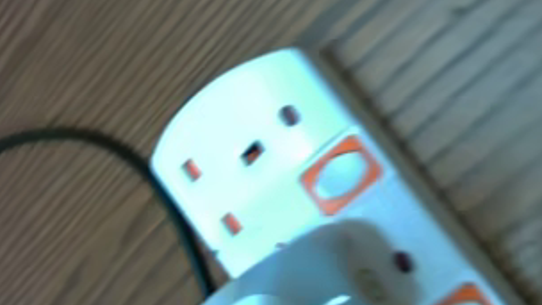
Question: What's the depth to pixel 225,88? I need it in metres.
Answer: About 0.184 metres

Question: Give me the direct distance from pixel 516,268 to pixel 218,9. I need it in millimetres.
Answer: About 135 millimetres

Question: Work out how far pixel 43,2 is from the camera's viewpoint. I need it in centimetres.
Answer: About 26.0 centimetres

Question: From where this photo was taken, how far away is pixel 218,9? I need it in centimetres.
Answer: About 21.4 centimetres

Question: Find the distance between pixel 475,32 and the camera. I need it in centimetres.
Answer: About 16.6 centimetres

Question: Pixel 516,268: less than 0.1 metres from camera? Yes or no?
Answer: No

